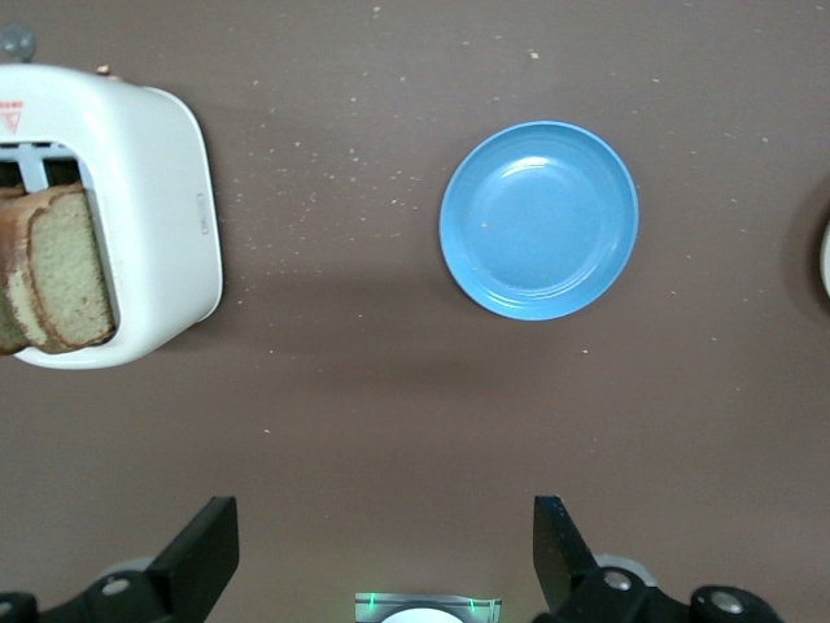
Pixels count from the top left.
Compared with the right side of the image, does the left side show more or less of the bread at pixel <53, 284>?
More
With a gradient filter shading the lower part of the frame, which of the bread at pixel <53, 284> or the toaster at pixel <119, 136> receives heavier shading?
The bread
